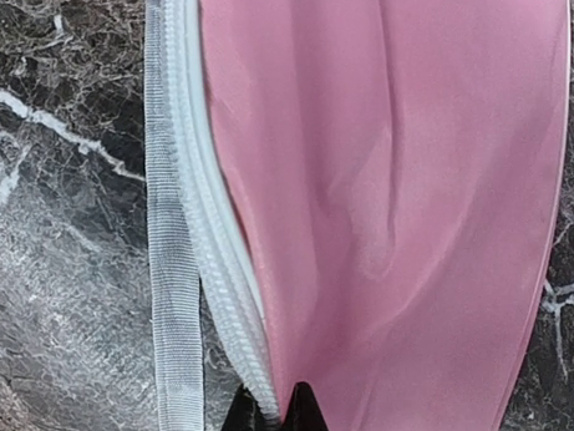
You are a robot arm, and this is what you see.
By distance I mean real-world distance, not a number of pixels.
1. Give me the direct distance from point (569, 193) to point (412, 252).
Around 4.1 in, point to point.
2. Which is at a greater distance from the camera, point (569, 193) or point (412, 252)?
Point (569, 193) is deeper.
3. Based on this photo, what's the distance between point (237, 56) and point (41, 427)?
approx 6.9 in
